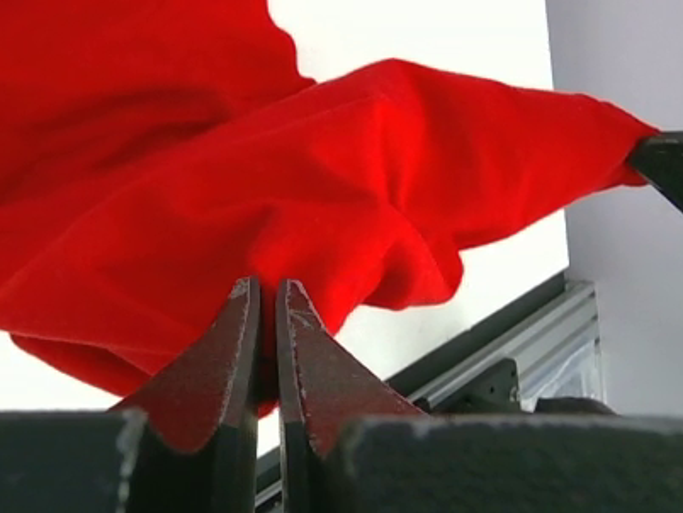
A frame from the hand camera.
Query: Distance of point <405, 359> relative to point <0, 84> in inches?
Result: Estimated: 15.4 inches.
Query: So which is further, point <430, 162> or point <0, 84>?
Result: I think point <0, 84>.
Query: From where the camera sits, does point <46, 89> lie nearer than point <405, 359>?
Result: yes
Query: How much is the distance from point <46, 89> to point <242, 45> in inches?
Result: That's roughly 5.2 inches.
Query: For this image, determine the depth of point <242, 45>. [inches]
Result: Depth: 15.8 inches.
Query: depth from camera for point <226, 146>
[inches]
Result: 7.5 inches or so.
